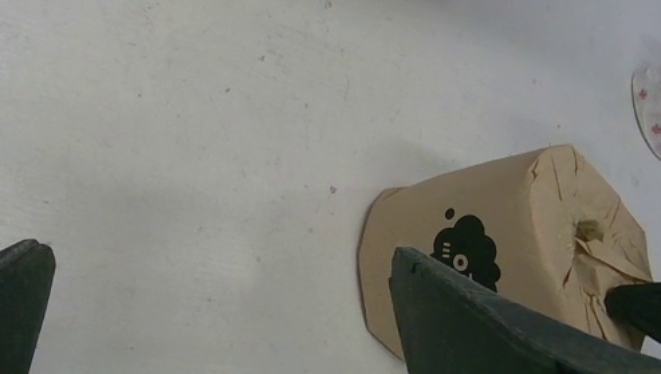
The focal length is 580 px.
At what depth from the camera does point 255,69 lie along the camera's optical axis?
32.6 centimetres

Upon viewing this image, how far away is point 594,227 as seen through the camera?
299 millimetres

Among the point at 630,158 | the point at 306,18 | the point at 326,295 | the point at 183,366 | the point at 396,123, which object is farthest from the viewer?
the point at 630,158

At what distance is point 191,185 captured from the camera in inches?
11.13

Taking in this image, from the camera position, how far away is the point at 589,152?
0.567 metres

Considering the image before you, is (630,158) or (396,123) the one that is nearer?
(396,123)

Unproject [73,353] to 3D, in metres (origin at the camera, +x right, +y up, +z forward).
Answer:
(-0.107, -0.070, 0.228)

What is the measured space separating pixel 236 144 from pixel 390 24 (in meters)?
0.168

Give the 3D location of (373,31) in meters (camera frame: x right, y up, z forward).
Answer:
(0.027, 0.105, 0.401)

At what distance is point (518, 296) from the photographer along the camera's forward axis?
273 mm

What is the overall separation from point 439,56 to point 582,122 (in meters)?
0.200

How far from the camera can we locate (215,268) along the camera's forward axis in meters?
0.282

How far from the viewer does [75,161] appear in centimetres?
24.5

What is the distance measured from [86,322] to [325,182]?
15.9 cm

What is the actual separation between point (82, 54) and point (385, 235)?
0.188 metres

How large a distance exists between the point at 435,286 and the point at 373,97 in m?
0.278

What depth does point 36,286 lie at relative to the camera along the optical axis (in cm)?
13.1

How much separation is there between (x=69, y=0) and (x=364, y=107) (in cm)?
19.1

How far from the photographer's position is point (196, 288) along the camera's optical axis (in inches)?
10.73

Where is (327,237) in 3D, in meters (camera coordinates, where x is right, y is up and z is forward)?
(-0.003, -0.029, 0.336)

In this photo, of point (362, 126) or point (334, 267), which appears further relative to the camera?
point (362, 126)

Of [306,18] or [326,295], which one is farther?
[306,18]

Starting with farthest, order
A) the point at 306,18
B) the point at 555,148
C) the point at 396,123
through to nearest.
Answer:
the point at 396,123 → the point at 306,18 → the point at 555,148
